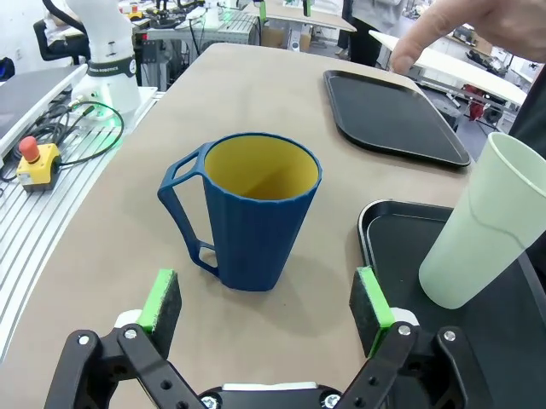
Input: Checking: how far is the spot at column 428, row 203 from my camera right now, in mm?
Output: 385 millimetres
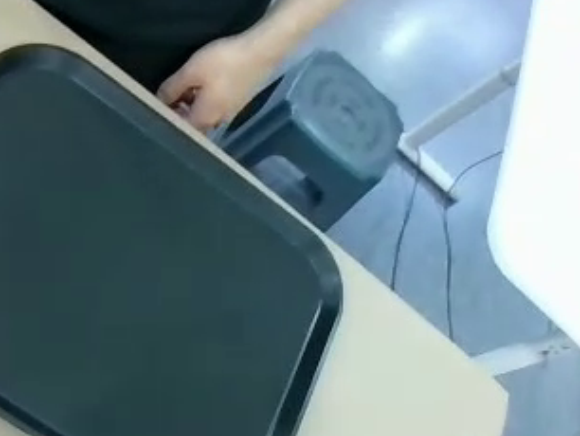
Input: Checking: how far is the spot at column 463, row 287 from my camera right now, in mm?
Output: 1952 millimetres
